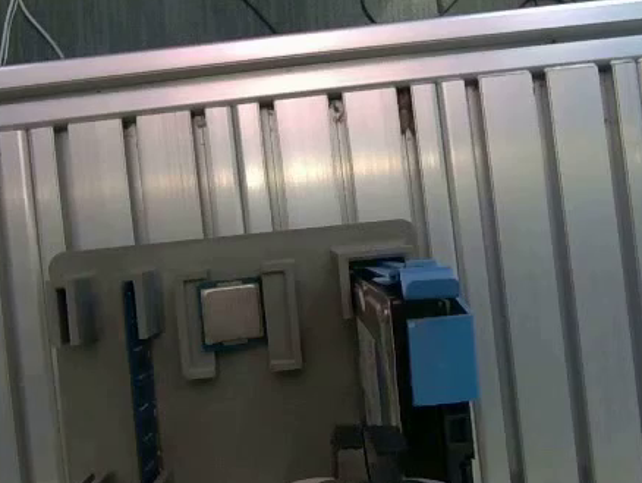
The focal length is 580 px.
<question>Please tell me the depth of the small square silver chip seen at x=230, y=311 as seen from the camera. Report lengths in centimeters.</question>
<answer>~31.6 cm</answer>
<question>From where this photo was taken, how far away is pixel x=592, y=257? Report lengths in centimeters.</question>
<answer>~33.6 cm</answer>
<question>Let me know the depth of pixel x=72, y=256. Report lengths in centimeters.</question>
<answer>~32.7 cm</answer>
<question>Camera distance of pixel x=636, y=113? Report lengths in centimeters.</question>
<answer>~33.5 cm</answer>
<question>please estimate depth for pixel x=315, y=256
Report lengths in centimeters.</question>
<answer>~32.4 cm</answer>
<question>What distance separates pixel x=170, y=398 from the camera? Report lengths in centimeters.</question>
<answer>~32.5 cm</answer>
